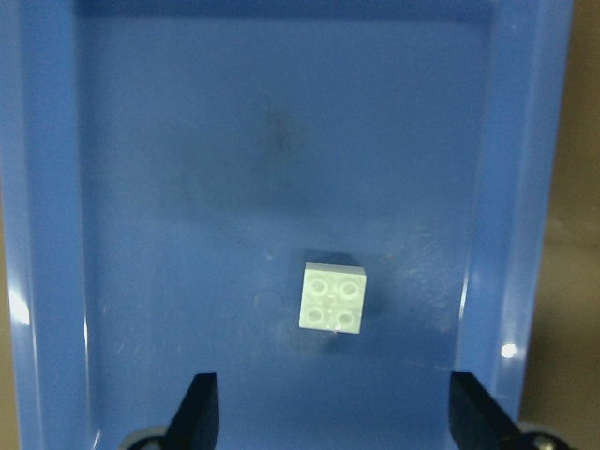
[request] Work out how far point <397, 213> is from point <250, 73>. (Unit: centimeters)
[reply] approx. 12.3 cm
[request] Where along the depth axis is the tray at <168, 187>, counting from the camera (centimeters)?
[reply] approx. 27.1 cm
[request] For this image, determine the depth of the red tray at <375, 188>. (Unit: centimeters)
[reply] can't see any red tray
